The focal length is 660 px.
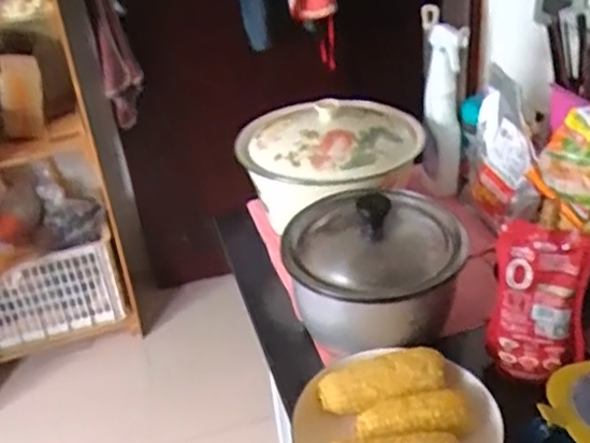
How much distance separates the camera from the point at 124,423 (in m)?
1.670

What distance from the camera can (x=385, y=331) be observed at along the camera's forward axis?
2.319 ft

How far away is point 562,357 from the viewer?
2.189ft

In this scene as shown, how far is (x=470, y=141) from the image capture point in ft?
3.294

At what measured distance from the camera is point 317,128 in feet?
2.974

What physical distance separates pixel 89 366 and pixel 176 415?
0.296 m

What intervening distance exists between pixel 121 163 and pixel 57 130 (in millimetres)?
297

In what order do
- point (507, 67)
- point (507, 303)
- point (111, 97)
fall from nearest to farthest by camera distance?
point (507, 303) → point (507, 67) → point (111, 97)

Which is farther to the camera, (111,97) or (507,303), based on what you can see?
(111,97)

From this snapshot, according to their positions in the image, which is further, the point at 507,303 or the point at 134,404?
the point at 134,404

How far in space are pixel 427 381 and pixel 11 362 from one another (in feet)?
4.726

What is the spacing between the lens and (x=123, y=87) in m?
1.546

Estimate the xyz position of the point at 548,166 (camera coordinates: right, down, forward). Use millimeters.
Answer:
(313, -68, 806)

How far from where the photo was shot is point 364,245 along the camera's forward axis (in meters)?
0.734

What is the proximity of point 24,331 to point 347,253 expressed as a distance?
1298 millimetres

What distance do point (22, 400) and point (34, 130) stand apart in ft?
2.357

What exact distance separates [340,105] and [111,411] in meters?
1.150

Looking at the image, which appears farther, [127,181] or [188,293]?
[188,293]

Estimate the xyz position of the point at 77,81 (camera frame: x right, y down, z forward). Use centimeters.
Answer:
(-43.7, -28.3, 135.1)

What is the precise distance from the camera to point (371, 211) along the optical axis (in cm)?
72.4

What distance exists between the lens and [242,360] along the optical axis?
177.9 cm

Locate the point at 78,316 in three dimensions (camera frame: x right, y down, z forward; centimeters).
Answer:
(-58.8, 25.9, 182.8)

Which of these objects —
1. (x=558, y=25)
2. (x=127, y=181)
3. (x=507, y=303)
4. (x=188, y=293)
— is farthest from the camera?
(x=188, y=293)
